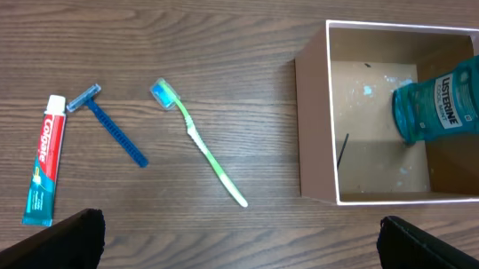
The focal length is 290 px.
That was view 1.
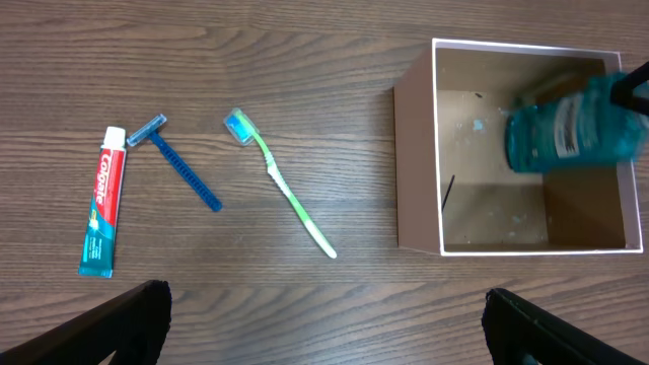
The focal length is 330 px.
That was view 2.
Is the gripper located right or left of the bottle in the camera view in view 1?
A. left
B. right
A
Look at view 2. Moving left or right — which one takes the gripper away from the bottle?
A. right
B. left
B
